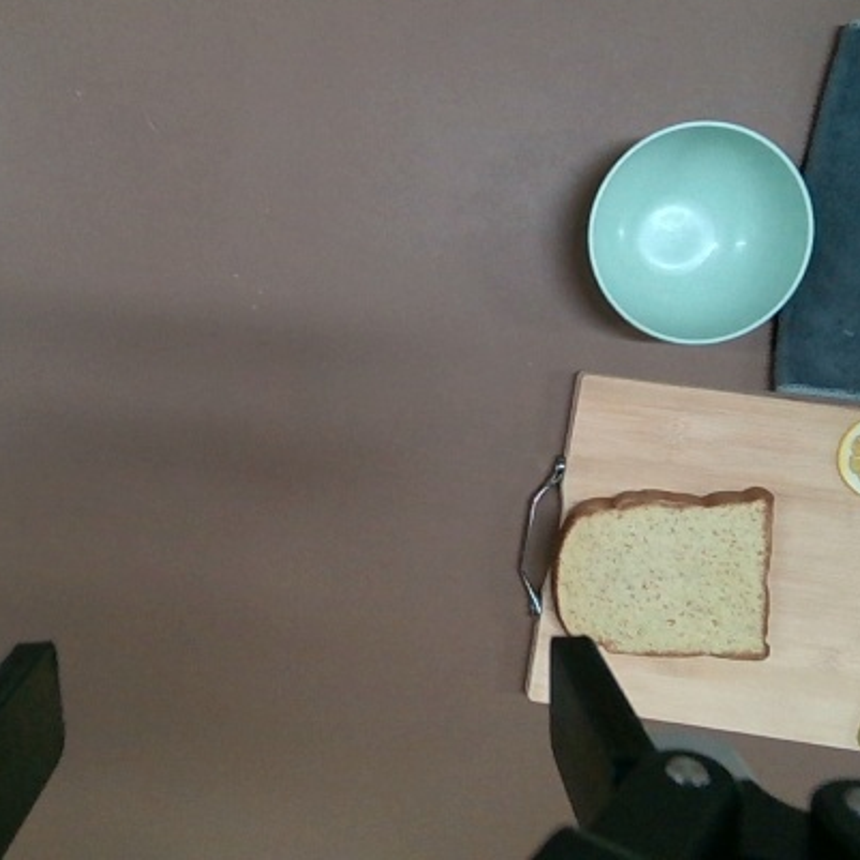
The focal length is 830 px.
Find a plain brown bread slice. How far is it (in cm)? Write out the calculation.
Position in the image: (661, 571)
Edges: (554, 567), (766, 574)
Apparent size = sqrt((766 - 554)^2 + (574 - 567)^2) = 212 px
Real size: about 14.0 cm
Distance = focal length * real size / apparent size = 830 * 14.0 / 212 = 54.8 cm
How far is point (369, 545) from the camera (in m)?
0.588
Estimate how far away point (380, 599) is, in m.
0.592
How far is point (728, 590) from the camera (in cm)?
54.6
